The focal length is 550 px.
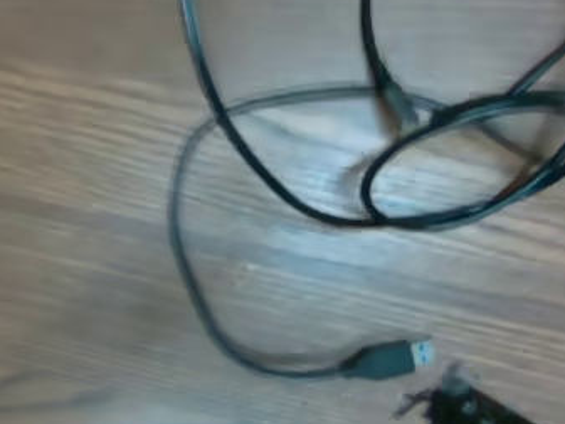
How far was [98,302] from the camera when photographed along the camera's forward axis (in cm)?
28.4

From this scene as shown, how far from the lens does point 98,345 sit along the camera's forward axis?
28.3cm

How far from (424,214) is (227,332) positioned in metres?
0.120

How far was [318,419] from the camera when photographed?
0.290 m

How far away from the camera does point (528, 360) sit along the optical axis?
0.983 ft

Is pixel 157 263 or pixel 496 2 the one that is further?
pixel 496 2

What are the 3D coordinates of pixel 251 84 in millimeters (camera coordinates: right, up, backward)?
(-18, 69, -296)

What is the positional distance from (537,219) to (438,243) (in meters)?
0.052

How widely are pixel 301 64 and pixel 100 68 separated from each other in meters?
0.110

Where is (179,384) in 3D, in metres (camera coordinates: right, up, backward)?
(-0.055, -0.092, -0.285)

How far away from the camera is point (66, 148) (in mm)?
287

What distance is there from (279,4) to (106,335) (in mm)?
203

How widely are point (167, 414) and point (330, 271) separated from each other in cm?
11.5

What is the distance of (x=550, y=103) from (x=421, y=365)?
0.501 ft

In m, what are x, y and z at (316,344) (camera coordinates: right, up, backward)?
(0.017, -0.069, -0.292)

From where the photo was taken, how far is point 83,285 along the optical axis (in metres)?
0.284

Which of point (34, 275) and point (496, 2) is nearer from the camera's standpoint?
point (34, 275)

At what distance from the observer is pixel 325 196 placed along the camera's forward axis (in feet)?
0.972

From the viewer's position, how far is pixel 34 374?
28.0 cm

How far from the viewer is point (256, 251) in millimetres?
292
